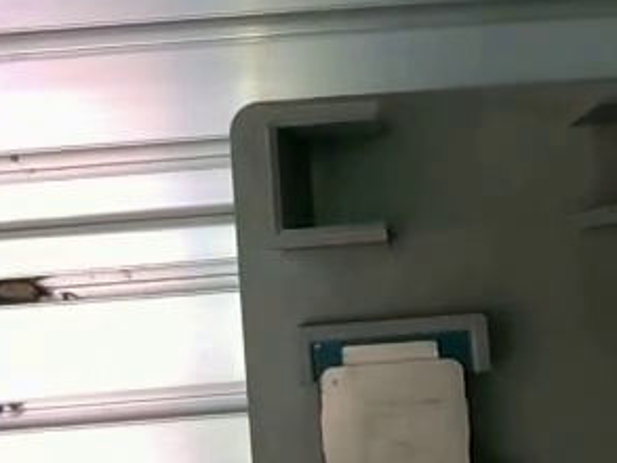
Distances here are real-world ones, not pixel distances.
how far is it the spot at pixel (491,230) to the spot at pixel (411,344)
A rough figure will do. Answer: 4 cm.
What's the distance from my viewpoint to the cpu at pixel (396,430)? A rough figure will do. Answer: 25 cm.
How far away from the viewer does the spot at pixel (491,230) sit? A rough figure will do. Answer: 26 cm.
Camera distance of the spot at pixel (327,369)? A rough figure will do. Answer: 25 cm.
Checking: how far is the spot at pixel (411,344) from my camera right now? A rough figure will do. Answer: 25 cm.
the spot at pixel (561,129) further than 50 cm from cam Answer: Nope.
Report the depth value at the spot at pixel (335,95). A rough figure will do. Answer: 27 cm.
